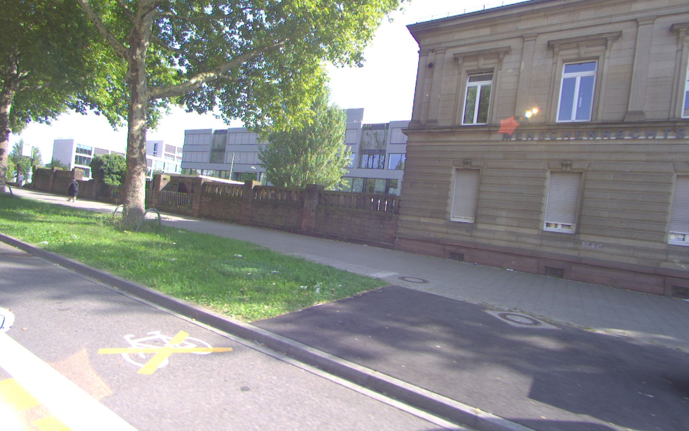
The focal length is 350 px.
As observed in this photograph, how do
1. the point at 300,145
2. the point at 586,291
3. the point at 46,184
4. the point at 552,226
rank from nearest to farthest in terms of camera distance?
the point at 586,291, the point at 552,226, the point at 300,145, the point at 46,184

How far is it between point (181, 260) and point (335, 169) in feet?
94.4

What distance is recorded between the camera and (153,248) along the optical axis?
871 cm

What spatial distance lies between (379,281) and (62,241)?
7133 millimetres

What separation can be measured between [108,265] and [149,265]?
0.72 m

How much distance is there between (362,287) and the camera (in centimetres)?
710

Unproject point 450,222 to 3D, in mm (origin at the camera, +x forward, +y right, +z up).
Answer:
(14652, 4334, 126)

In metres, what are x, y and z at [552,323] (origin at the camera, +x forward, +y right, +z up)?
(6.38, 3.71, -1.71)

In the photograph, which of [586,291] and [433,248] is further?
[433,248]

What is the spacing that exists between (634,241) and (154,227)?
623 inches

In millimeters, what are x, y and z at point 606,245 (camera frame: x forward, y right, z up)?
(11893, 8744, -659)

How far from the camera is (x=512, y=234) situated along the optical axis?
13.4m

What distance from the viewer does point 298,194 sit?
1914 cm

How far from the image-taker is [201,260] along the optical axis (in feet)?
25.0

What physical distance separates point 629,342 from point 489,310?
212 cm

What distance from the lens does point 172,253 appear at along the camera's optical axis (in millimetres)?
8257

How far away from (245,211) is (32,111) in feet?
93.7

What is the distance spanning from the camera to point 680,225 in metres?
11.2

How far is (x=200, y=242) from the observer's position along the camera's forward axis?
10474 millimetres

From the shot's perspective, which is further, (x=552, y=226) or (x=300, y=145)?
(x=300, y=145)

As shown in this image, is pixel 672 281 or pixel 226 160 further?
pixel 226 160

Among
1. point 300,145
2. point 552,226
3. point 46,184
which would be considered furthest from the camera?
point 46,184

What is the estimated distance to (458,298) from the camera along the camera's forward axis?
7.51m
